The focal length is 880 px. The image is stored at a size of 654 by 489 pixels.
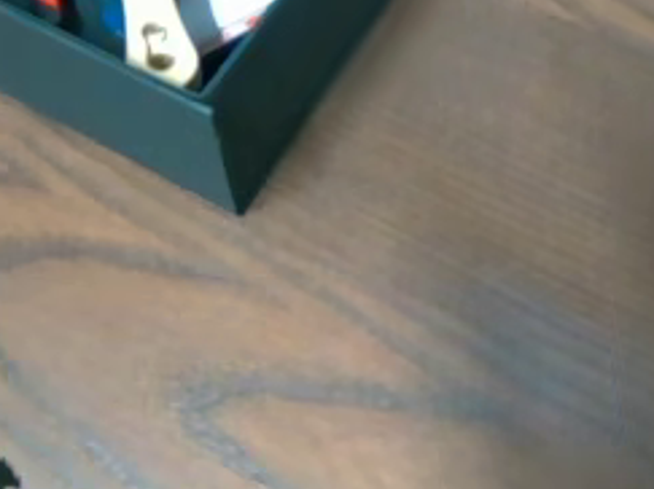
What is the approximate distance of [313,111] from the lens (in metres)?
0.362

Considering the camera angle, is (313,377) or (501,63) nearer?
(313,377)

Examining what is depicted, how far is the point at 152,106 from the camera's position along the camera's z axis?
0.951 feet

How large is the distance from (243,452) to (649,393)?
0.149 metres

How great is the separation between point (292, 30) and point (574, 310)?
0.483 ft

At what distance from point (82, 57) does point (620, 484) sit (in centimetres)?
23.2

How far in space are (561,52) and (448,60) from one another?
0.167 feet

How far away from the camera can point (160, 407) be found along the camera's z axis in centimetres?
31.6

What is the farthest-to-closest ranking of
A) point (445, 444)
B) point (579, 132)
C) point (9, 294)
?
1. point (579, 132)
2. point (9, 294)
3. point (445, 444)

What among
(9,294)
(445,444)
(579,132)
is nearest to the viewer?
(445,444)

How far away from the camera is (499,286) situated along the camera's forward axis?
33.2cm

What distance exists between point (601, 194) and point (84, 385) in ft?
0.690

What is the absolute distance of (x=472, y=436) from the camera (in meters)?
0.309

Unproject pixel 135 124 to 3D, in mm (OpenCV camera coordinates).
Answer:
(-65, -42, 313)

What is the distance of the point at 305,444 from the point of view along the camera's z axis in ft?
1.015

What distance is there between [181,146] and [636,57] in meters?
0.204

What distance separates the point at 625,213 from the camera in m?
0.343

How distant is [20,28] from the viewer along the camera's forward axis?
0.960 ft

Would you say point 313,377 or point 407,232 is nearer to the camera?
point 313,377

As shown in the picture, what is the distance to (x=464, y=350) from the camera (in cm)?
32.2

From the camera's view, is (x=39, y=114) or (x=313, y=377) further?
(x=39, y=114)

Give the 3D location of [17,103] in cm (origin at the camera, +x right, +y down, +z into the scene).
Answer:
(-12.2, -5.7, 36.5)

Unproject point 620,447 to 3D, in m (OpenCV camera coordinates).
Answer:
(0.107, 0.074, 0.306)
